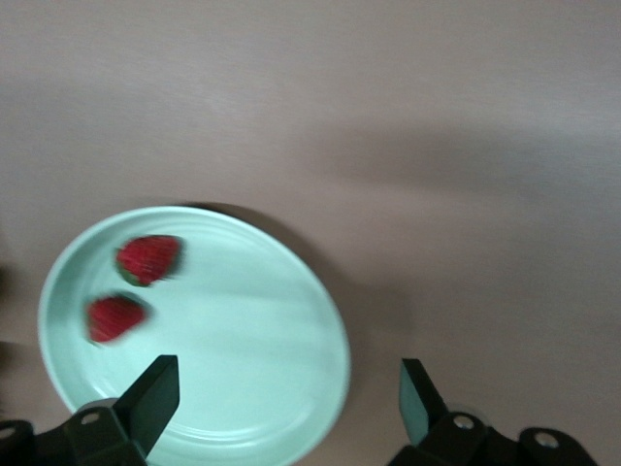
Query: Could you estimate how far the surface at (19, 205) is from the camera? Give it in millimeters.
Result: 245
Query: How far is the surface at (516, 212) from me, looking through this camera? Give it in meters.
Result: 0.220
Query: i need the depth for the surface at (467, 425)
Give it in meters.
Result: 0.102
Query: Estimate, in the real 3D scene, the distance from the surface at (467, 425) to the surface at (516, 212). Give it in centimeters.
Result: 15.6
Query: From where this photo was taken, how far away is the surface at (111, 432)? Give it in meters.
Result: 0.098
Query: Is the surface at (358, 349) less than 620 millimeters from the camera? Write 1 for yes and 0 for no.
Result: 1
